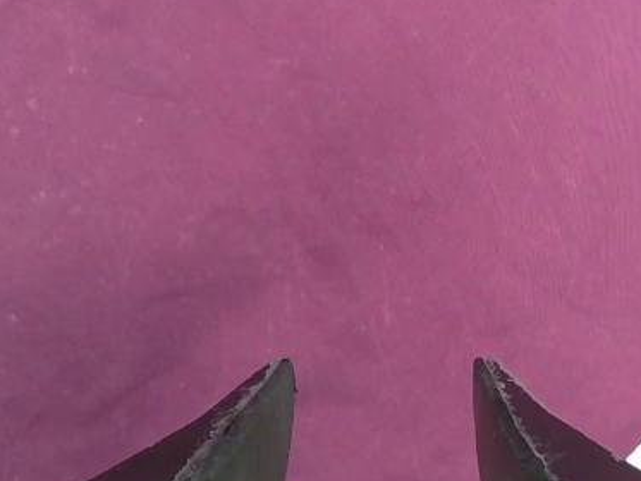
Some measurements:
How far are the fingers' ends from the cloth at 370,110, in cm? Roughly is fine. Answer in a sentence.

Distance is 12 centimeters.

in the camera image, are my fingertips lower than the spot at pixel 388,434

No.

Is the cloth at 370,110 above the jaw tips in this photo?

Yes.

